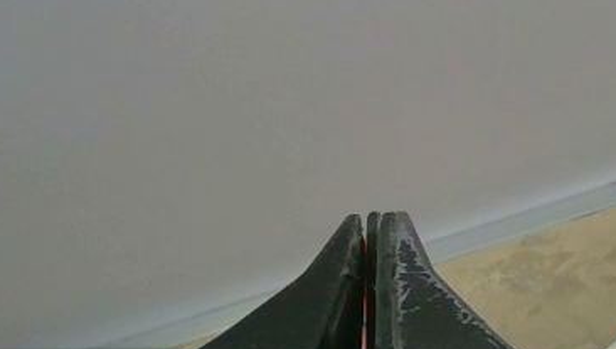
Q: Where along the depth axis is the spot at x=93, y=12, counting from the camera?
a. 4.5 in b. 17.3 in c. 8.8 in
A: b.
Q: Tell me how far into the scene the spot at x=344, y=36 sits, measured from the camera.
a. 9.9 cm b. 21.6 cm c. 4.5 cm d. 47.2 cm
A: d.
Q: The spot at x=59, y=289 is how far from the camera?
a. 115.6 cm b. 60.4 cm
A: b.
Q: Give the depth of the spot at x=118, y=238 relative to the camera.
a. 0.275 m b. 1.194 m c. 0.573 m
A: c.
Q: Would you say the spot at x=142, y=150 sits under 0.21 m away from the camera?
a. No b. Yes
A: a.
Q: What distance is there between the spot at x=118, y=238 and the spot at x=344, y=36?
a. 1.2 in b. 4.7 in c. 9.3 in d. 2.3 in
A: c.
